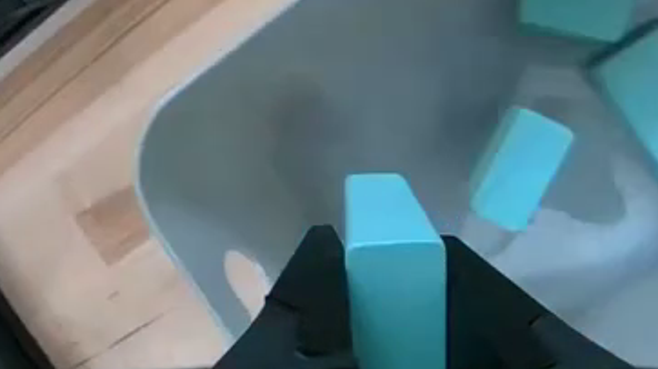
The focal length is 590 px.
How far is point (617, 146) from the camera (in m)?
0.200
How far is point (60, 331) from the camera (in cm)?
25.2
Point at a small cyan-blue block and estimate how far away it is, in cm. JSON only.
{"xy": [524, 153], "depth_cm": 14.7}
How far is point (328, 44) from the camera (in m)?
0.184
